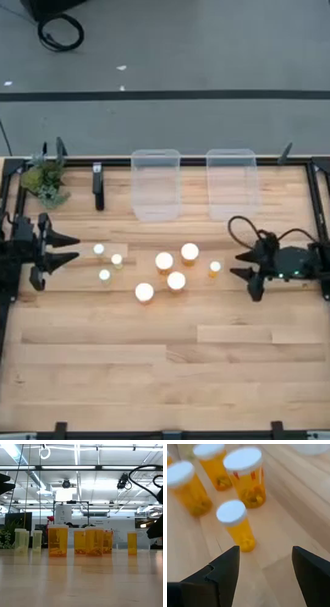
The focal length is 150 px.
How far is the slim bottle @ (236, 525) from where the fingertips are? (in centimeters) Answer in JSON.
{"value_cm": 4.1}
